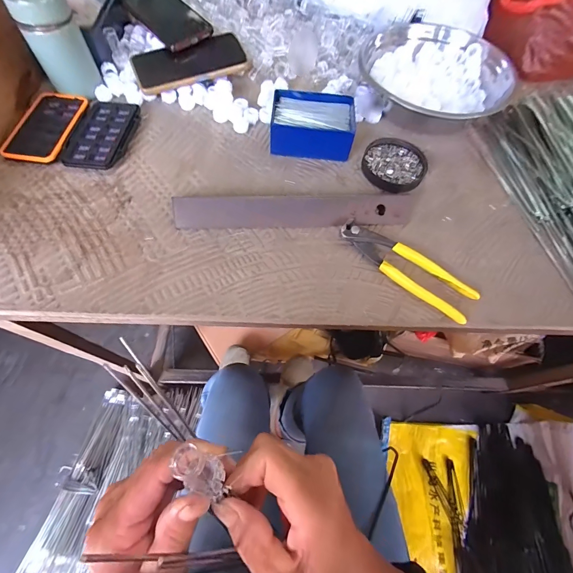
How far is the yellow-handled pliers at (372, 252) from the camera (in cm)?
35.6
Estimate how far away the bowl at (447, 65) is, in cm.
48.3
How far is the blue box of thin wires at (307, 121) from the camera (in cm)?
43.6
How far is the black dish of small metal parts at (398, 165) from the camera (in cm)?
43.0
